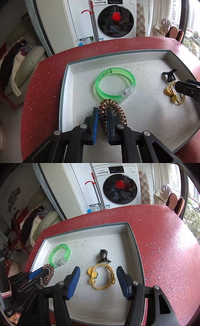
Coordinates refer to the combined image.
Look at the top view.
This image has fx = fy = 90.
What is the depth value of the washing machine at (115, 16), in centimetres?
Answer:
That's 84.9 centimetres.
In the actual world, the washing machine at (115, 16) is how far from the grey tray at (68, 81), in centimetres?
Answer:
Around 110.7 centimetres.
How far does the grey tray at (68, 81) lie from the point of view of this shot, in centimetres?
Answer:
It's about 16.5 centimetres away.
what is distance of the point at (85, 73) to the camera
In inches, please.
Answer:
7.7 inches or so.
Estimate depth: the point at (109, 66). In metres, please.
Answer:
0.200 metres.
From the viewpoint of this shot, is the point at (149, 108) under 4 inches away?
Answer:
No
